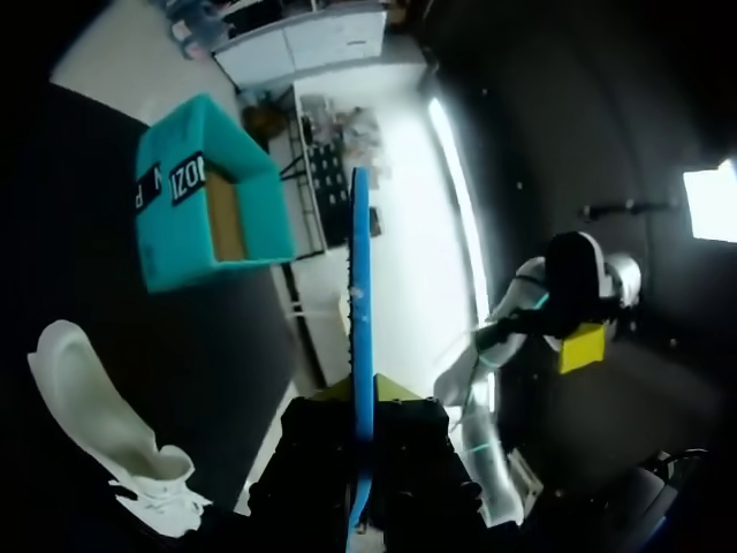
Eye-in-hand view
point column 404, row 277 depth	3116 mm
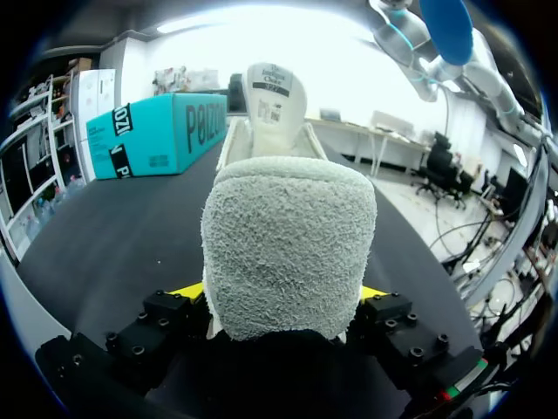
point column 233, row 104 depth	2232 mm
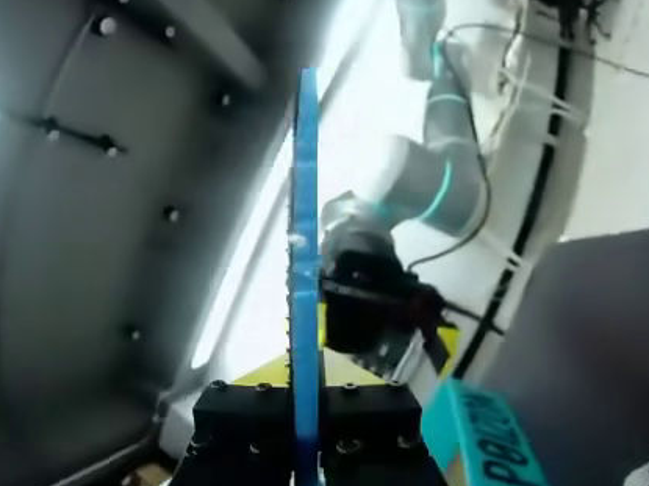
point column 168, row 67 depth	2153 mm
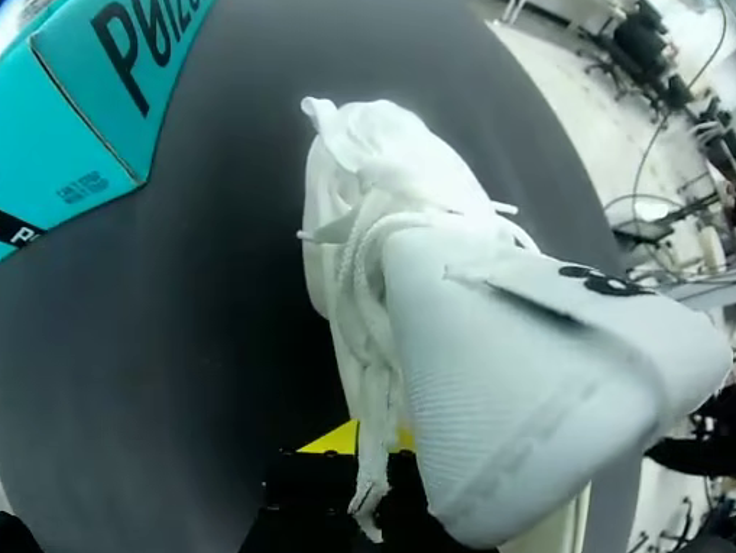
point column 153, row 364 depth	148 mm
